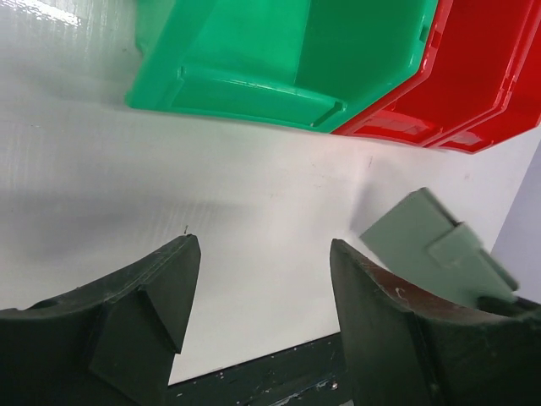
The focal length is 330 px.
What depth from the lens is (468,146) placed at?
1.050 feet

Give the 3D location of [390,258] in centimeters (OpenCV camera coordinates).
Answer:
(10.3, 4.7, 27.7)

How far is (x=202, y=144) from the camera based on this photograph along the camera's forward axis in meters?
0.190

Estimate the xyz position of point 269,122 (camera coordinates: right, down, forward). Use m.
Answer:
(0.000, -0.042, 0.174)

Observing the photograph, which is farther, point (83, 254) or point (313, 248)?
point (313, 248)

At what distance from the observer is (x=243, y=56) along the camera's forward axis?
0.184m

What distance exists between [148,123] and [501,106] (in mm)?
239

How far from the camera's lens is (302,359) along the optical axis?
34.0 centimetres

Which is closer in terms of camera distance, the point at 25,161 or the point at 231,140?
the point at 25,161

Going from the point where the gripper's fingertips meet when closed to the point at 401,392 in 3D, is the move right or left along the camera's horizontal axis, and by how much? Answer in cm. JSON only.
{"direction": "right", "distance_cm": 3.3}

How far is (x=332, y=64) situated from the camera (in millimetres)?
186

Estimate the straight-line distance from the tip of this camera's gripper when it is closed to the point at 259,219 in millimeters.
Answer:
87

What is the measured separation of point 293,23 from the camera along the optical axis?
0.196 m

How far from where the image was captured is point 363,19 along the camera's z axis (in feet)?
0.553

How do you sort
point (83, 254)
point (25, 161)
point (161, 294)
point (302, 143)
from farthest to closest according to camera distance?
point (302, 143) → point (83, 254) → point (25, 161) → point (161, 294)

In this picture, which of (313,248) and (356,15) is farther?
(313,248)

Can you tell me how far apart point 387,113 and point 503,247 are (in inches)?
23.95

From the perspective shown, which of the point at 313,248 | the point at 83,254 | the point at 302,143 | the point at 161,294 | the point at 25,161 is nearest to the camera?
the point at 161,294

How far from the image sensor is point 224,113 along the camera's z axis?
155mm

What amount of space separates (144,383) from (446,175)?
0.410 m

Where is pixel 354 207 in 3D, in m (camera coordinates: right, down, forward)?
(0.078, 0.004, 0.302)

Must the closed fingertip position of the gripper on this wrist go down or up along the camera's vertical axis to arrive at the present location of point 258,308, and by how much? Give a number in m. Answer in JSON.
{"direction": "down", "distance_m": 0.070}

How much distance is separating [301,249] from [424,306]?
0.674 feet

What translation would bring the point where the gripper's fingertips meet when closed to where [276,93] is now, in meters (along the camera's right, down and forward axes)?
(0.008, -0.067, 0.005)

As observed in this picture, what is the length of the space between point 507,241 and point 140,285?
755mm

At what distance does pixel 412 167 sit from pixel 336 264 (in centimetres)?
25.4

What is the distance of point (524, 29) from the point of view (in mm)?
219
